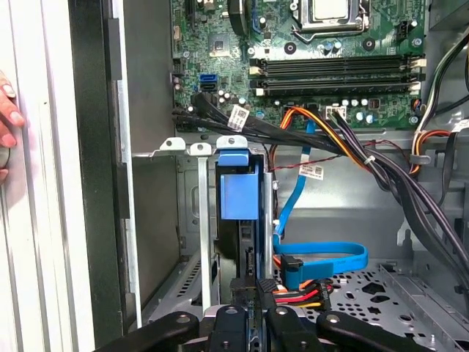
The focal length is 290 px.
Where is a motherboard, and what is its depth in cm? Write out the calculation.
Position in the image: (267, 56)
Edge pixels: (174, 64), (425, 64)
Apparent span = 425 - 174 = 251 px
True span: about 23.7 cm
Depth = focal length * true span / apparent span = 290 * 23.7 / 251 = 27.4 cm
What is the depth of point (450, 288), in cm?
24.1
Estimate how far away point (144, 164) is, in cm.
23.5
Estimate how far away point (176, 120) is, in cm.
29.1
